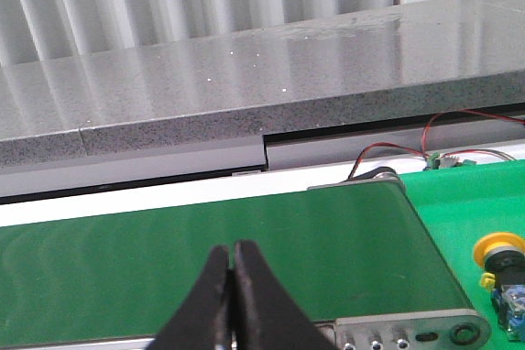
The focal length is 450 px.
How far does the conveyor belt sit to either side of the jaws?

The side-to-side move that centers the gripper on the conveyor belt is 0.048 m to the left.

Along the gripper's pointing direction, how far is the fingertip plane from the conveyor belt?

The along-axis distance from the fingertips to the conveyor belt works out to 0.180 m.

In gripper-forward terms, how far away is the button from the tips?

Along the tool axis, the button sits beyond the tool tip by 0.186 m.

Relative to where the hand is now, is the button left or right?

To grasp the button, the jaws have to slide right.

